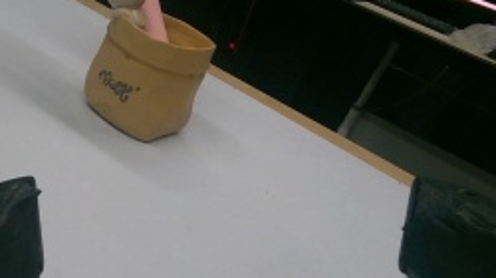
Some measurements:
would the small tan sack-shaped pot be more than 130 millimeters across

No

